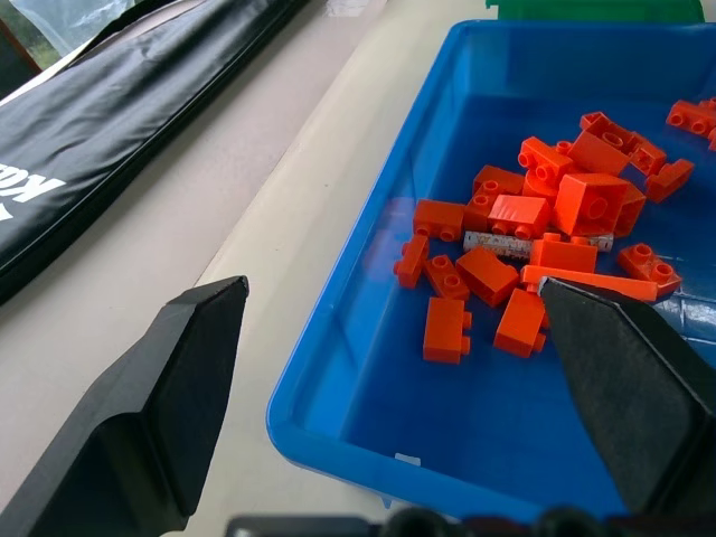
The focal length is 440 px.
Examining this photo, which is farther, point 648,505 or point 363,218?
point 363,218

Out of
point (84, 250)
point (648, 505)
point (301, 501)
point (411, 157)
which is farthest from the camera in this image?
point (84, 250)

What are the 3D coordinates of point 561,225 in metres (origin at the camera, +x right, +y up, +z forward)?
(0.110, 0.024, 0.236)

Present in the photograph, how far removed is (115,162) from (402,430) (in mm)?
254

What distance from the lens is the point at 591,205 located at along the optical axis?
0.758ft

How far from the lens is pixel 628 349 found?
7.1 centimetres

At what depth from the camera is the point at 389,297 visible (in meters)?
0.241

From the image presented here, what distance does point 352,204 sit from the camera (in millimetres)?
291

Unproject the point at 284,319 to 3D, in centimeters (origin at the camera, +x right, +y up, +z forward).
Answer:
(-3.8, -2.6, 23.4)

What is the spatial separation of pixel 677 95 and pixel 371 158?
226mm

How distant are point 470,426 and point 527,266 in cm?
8.3

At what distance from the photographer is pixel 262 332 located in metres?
0.231

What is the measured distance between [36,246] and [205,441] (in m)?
0.251

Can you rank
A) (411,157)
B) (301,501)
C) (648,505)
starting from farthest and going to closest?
(411,157) → (301,501) → (648,505)

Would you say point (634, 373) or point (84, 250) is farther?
point (84, 250)

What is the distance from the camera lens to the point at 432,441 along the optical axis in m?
0.193

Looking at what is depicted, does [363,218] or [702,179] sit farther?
[702,179]

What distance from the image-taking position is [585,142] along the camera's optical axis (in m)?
0.235

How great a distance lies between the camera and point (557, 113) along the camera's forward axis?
0.324 metres

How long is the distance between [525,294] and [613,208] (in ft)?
0.232

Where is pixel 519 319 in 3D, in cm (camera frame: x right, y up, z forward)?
(7.7, -2.4, 20.9)

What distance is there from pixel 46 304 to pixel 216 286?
23.2 cm

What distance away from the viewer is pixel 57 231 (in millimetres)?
269
